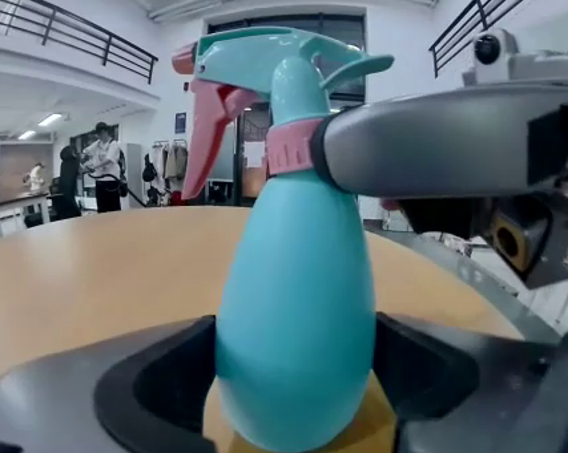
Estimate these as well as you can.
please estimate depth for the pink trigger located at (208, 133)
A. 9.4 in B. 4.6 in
B.
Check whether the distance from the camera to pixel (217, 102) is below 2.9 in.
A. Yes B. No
B.
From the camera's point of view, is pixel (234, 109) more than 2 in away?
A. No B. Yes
B.
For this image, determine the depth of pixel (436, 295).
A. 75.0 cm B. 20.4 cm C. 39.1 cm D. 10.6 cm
B.
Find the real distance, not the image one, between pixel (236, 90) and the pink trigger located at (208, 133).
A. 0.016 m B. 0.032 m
B.
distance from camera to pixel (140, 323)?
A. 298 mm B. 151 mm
B.
